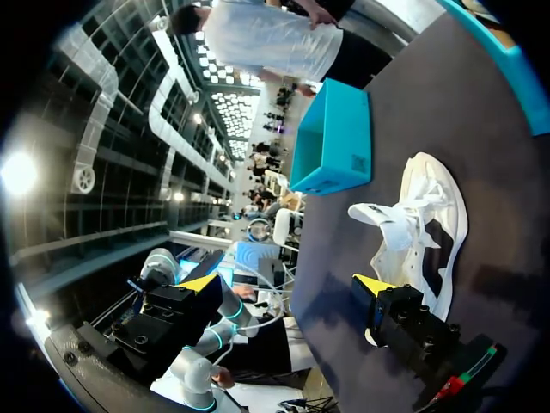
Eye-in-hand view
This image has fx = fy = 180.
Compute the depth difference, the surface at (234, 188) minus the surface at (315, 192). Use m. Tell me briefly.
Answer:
Around 7.05 meters, I think.
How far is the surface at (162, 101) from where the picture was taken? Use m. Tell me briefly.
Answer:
Approximately 3.79 meters.
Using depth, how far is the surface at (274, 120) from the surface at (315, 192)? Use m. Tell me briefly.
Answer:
roughly 7.22 meters
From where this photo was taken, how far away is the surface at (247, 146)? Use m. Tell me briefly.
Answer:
It's about 7.33 meters away.
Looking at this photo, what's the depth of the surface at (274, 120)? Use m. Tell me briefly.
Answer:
It's roughly 6.84 meters from the lens.
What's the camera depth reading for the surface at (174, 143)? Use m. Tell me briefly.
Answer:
I'd say 5.37 meters.
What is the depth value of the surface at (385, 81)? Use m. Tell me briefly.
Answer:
Approximately 0.35 meters.
